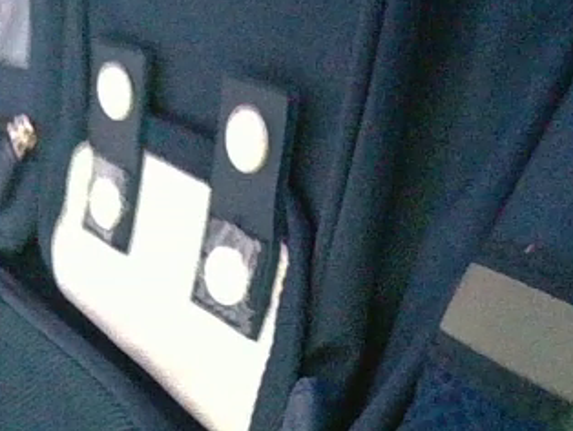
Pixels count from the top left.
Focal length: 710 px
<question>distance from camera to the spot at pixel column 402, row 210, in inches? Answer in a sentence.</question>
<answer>In camera coordinates, the spot at pixel column 402, row 210 has a depth of 6.0 in.</answer>
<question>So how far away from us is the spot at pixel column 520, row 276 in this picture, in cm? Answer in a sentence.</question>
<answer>From where the picture was taken, the spot at pixel column 520, row 276 is about 11.8 cm away.</answer>
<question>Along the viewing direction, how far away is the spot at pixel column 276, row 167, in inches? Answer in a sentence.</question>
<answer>The spot at pixel column 276, row 167 sits 6.4 in from the camera.</answer>
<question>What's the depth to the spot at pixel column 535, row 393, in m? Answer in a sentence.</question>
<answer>In camera coordinates, the spot at pixel column 535, row 393 has a depth of 0.115 m.</answer>
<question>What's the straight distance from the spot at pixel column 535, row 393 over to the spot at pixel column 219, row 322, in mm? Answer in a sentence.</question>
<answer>The direct distance between the spot at pixel column 535, row 393 and the spot at pixel column 219, row 322 works out to 86 mm.</answer>
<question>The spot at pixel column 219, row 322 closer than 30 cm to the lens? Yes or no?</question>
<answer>yes</answer>
